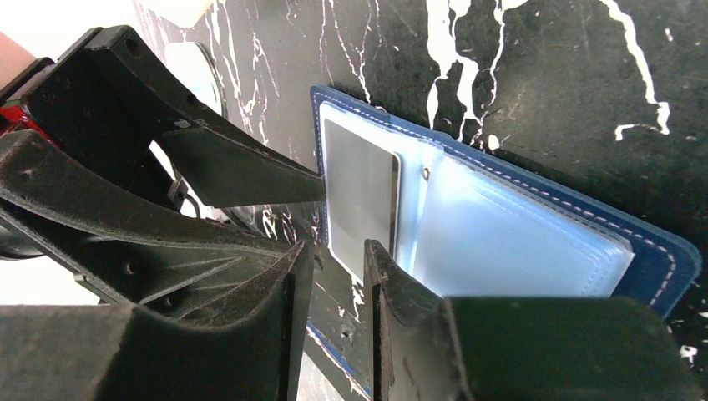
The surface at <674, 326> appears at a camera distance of 3.5 in.
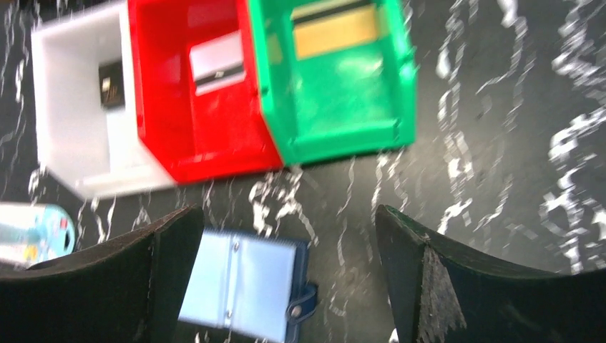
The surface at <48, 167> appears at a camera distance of 12.2 in.
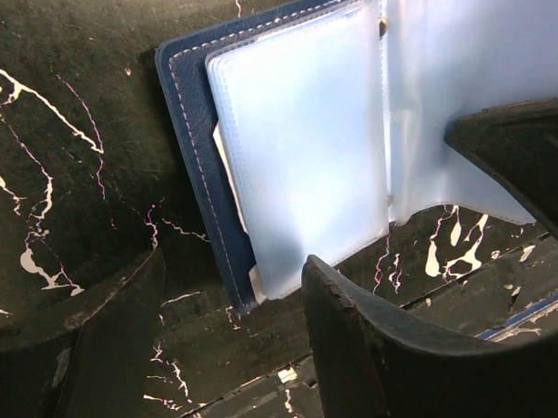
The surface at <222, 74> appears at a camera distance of 4.5 in.
